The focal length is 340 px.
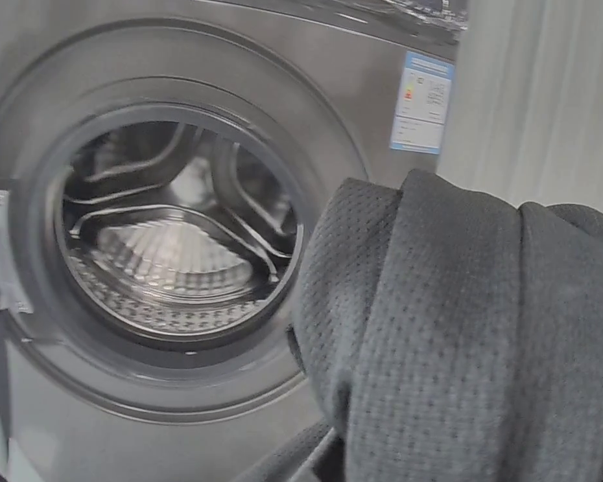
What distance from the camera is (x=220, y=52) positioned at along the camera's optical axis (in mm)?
286

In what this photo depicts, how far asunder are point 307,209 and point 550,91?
1.041m

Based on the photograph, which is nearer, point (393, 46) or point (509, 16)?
point (393, 46)

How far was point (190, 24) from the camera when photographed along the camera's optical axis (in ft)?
0.880

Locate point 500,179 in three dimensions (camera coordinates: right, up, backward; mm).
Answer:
(634, 192, -943)

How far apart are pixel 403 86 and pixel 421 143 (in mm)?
69

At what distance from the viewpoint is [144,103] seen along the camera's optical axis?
0.960 ft

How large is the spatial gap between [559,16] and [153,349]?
1.363 m

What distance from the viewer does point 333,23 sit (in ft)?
0.927

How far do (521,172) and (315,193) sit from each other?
3.054ft

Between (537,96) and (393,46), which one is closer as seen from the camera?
(393,46)

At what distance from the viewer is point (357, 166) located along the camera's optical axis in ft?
1.159

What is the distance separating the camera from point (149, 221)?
2.048ft

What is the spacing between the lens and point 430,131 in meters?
0.350

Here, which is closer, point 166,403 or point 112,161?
point 166,403

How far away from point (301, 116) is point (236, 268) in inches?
16.95

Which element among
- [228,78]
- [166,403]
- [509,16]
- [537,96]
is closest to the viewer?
[228,78]

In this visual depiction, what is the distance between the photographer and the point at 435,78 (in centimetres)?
32.5

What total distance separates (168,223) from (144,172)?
10.0cm

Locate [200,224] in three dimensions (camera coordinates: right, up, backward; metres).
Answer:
(-0.187, 0.027, -0.643)

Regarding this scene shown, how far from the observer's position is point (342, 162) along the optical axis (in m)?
0.350

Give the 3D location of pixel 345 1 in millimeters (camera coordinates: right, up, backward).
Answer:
(27, 225, -272)

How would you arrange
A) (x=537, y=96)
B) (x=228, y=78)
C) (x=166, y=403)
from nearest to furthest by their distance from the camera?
(x=228, y=78) → (x=166, y=403) → (x=537, y=96)
